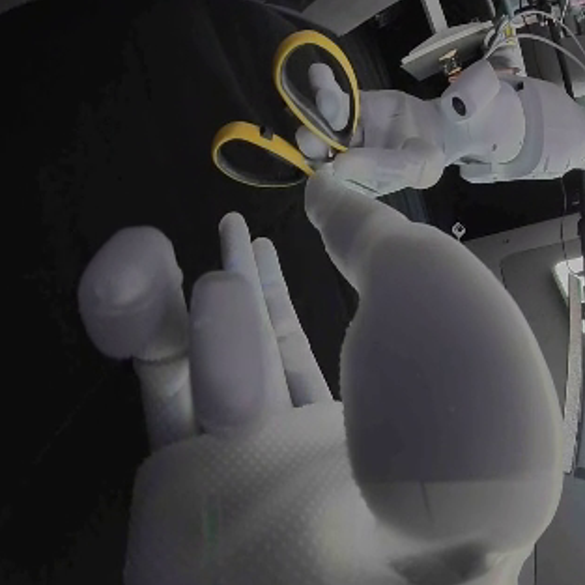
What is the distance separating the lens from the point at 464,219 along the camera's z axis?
2.34 meters

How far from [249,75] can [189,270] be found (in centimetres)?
56.4

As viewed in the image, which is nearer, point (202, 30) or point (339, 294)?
point (202, 30)

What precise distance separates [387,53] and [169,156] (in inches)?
94.94

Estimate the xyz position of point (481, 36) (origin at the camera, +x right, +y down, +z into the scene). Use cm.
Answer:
(103.0, -122.0, 87.6)

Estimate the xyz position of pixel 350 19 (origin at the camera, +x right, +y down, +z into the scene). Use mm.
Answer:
(113, -530, 457)

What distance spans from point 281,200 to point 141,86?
489mm

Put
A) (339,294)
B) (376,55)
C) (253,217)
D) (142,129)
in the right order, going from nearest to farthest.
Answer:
(142,129) → (253,217) → (339,294) → (376,55)

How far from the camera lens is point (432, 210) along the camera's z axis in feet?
7.82

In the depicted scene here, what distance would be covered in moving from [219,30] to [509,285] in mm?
2500

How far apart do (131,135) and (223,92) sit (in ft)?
1.00

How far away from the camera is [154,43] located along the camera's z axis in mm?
492

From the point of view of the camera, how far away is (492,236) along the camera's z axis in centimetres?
227.7

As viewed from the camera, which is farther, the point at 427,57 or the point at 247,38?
the point at 427,57

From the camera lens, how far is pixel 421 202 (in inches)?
85.57

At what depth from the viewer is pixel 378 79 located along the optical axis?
5.534ft

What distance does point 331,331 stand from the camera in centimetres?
93.1

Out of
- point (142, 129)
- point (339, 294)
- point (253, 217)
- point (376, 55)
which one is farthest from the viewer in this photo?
point (376, 55)

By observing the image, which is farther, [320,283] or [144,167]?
[320,283]

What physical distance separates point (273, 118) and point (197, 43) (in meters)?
0.33

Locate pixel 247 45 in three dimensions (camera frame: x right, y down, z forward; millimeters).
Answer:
(-190, -684, 724)

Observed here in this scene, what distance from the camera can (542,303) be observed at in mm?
1383

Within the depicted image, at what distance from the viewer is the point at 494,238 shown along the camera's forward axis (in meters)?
2.22
